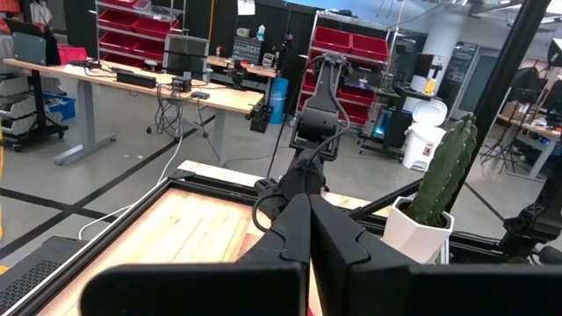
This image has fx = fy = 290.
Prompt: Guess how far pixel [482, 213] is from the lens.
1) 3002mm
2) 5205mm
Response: 1)

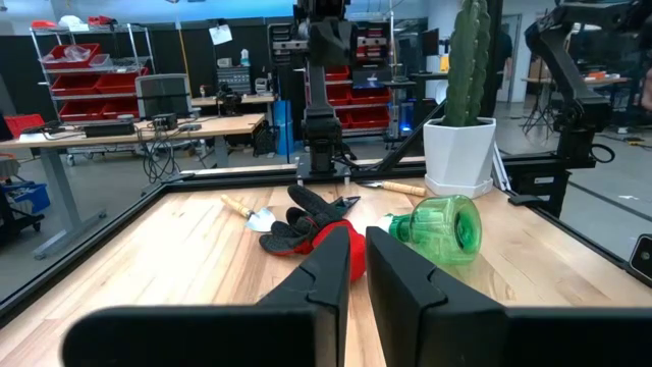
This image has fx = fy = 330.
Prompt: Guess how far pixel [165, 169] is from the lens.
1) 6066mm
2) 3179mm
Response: 2)

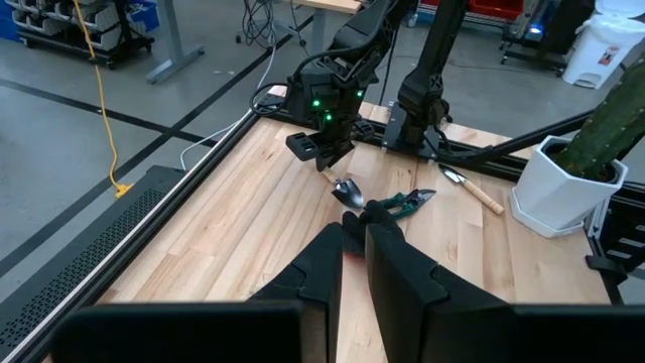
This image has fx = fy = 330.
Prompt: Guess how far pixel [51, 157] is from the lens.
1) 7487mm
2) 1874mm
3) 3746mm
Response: 2)

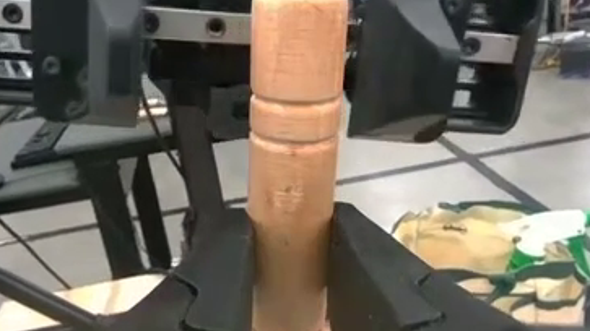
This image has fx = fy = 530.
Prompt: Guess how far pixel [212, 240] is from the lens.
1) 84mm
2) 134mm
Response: 1)

